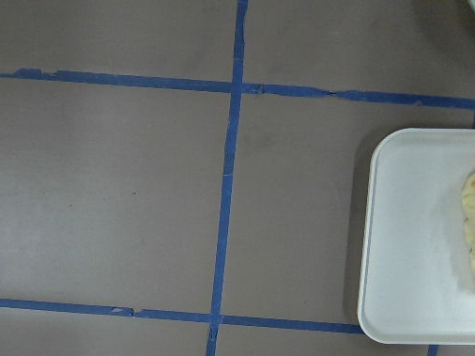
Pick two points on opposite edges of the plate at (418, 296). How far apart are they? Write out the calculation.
True size: about 22.3 cm
Edge pixels: (421, 129), (421, 343)
Size in pixels = 343 - 129 = 214 px
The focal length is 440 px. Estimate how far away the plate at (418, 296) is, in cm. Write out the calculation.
Depth = focal length * true size / size in pixels = 440 * 22.3 / 214 = 45.9 cm
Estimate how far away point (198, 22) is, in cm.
41.1
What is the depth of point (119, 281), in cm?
46.3
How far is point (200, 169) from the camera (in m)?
0.438
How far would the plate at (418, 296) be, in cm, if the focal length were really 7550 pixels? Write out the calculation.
Depth = focal length * true size / size in pixels = 7550 * 22.3 / 214 = 786.8 cm
